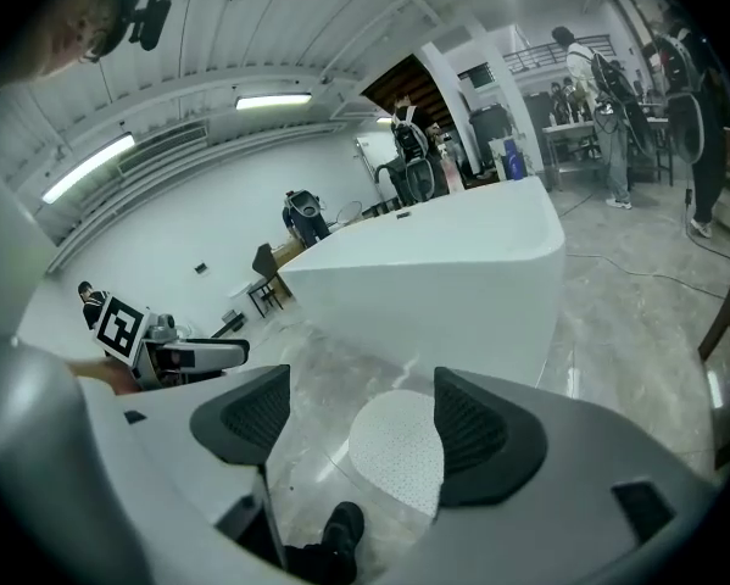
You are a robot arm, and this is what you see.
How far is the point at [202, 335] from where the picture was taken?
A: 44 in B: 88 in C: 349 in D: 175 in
B

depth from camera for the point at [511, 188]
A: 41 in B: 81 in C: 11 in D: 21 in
D

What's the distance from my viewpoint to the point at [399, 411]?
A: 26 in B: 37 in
A

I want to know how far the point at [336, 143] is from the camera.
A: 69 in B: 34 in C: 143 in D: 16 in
C

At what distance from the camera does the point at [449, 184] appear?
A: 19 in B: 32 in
B

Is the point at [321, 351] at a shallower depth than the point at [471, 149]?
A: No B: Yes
B

